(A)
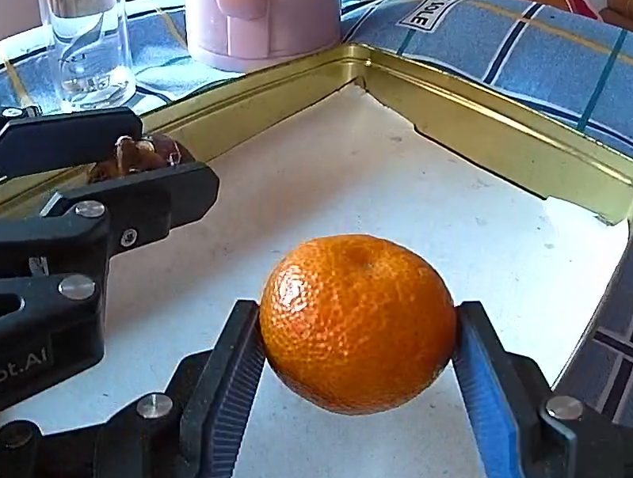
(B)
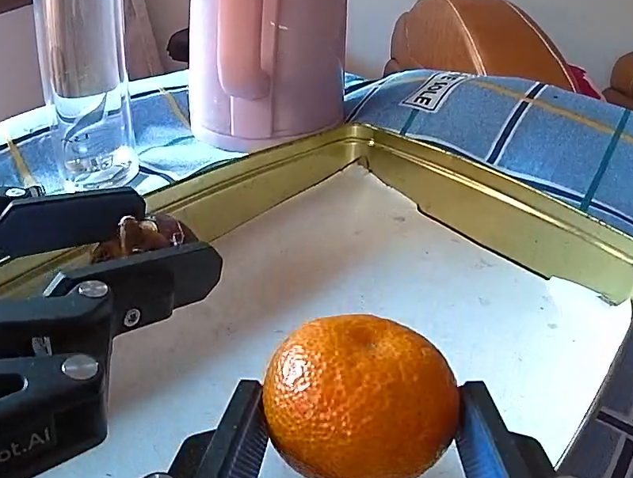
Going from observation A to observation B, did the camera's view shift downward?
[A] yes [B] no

B

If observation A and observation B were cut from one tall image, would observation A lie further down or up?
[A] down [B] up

A

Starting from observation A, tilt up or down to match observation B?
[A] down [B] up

B

